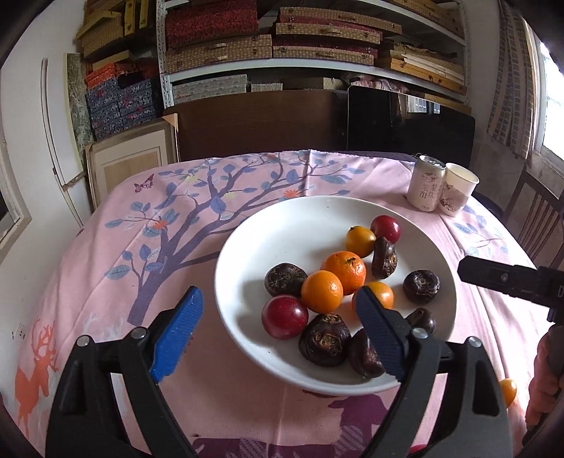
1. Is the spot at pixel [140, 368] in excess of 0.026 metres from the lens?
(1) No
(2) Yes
2
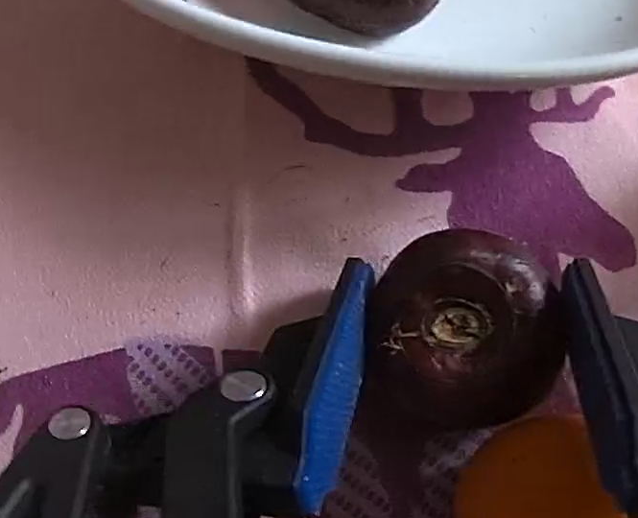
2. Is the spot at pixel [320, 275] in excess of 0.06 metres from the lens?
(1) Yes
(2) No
1
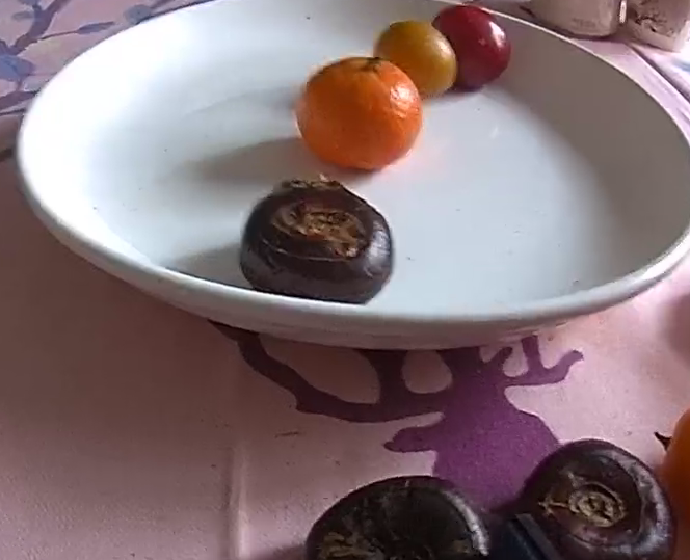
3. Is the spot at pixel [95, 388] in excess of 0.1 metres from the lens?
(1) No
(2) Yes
2
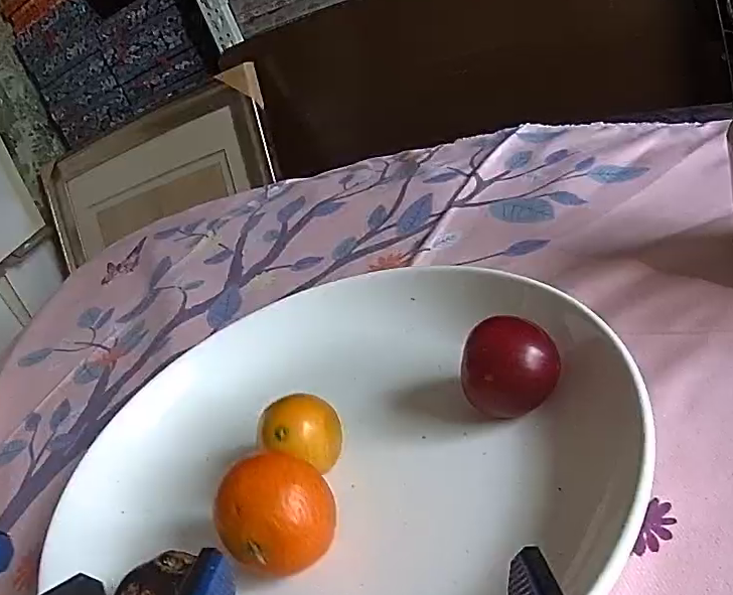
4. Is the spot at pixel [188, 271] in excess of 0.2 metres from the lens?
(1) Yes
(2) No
1
